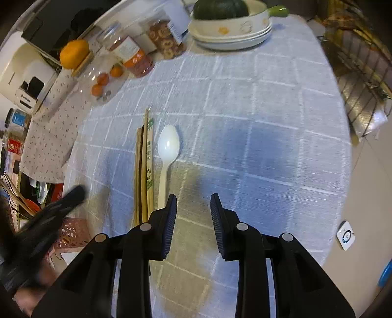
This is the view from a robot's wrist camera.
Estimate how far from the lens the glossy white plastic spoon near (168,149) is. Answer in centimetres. 21.1 cm
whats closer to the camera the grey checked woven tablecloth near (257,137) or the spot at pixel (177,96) The grey checked woven tablecloth near (257,137)
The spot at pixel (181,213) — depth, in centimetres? 18.7 cm
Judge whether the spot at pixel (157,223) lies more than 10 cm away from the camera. No
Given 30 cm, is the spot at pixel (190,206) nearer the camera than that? Yes
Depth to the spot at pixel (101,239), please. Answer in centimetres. 6.1 cm
